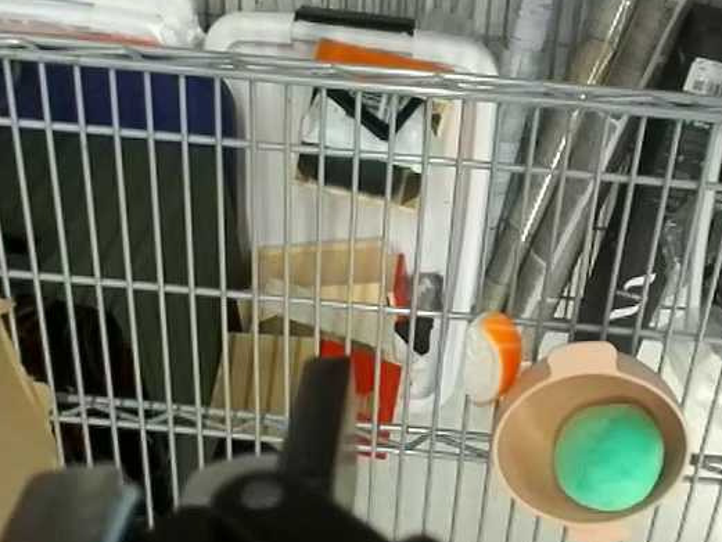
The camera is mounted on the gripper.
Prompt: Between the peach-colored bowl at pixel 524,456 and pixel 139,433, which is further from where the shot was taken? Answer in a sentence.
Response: In terms of distance to the camera, between pixel 139,433 and the peach-colored bowl at pixel 524,456 the larger belongs to pixel 139,433.

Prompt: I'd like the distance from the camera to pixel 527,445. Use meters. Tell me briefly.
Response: Measured from the camera, pixel 527,445 is 0.637 meters away.

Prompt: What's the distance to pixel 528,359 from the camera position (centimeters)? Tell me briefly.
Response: The range from the camera to pixel 528,359 is 65.3 centimeters.

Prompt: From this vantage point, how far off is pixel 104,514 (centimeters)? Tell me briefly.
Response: The camera is separated from pixel 104,514 by 11.0 centimeters.

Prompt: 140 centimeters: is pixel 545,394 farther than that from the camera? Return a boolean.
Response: false

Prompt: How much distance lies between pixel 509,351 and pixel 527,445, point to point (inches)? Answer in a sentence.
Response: Measured point to point, pixel 509,351 and pixel 527,445 are 2.4 inches apart.

